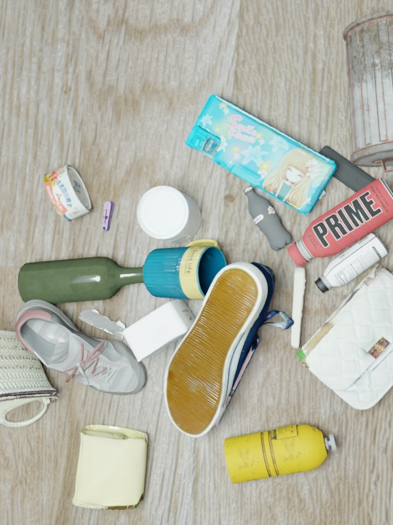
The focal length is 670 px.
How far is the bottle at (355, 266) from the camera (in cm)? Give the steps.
Opposite edges: (317, 288), (381, 241)
True span ≈ 12.1 cm
Apparent span = √((381 − 317)² + (288 − 241)²) = 79 px
Distance from the camera = focal length × true span ÷ apparent span = 670 × 12.1 ÷ 79 = 102.6 cm
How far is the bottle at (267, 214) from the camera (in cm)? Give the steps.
Opposite edges: (245, 188), (283, 247)
True span ≈ 11.0 cm
Apparent span = √((283 − 245)² + (247 − 188)²) = 70 px
Distance from the camera = focal length × true span ÷ apparent span = 670 × 11.0 ÷ 70 = 105.3 cm
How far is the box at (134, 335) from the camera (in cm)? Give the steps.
Opposite edges: (79, 318), (188, 306)
True span ≈ 17.2 cm
Apparent span = √((188 − 79)² + (318 − 306)²) = 110 px
Distance from the camera = focal length × true span ÷ apparent span = 670 × 17.2 ÷ 110 = 104.8 cm
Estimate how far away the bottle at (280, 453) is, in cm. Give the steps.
Opposite edges: (225, 460), (335, 442)
True span ≈ 17.0 cm
Apparent span = √((335 − 225)² + (460 − 442)²) = 111 px
Distance from the camera = focal length × true span ÷ apparent span = 670 × 17.0 ÷ 111 = 102.6 cm
